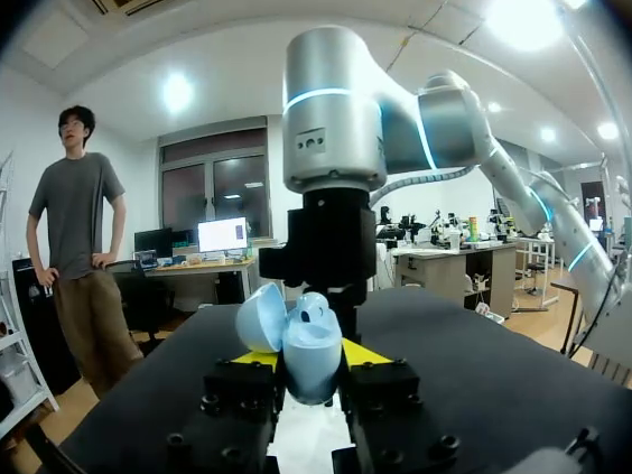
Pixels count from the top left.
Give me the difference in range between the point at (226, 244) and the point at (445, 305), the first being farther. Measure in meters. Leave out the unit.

1.72

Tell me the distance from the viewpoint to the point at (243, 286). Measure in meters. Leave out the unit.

1.99

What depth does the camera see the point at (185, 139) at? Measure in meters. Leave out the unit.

2.68

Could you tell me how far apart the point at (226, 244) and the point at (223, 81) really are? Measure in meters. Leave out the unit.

1.68

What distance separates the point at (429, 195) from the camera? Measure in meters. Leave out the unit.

2.79

